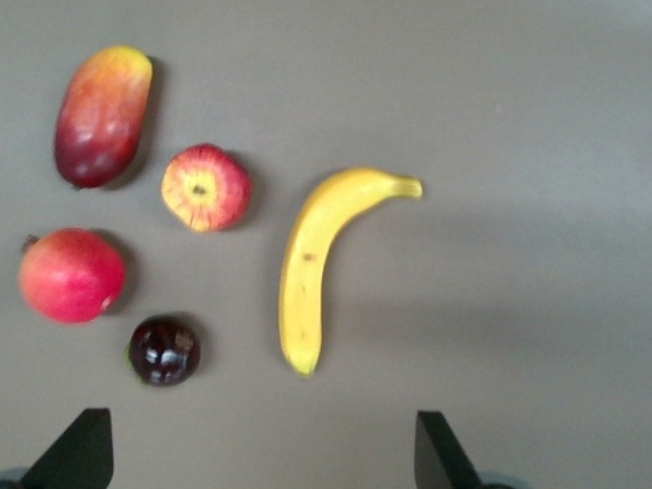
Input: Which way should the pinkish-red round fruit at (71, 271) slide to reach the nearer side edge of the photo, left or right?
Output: left
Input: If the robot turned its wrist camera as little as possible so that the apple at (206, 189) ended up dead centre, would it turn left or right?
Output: left
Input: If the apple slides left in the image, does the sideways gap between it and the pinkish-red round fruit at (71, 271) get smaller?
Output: yes
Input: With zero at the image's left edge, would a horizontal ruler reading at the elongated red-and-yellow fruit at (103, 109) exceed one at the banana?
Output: no
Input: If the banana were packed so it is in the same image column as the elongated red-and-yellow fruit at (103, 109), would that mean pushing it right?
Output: no
